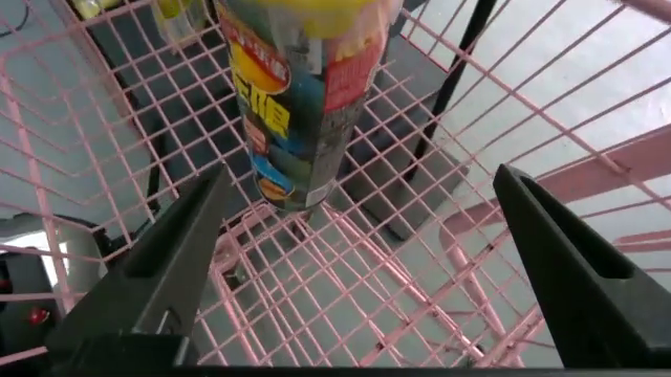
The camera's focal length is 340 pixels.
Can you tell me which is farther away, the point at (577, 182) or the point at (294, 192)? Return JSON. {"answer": "point at (577, 182)"}
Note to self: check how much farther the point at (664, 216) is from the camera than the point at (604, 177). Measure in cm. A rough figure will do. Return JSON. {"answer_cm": 76}
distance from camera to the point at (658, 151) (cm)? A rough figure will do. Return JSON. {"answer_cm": 21}
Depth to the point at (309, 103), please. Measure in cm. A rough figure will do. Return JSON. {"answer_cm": 14}
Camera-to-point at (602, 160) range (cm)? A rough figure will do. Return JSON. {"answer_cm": 24}
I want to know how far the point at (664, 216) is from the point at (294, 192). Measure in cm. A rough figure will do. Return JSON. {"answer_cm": 127}
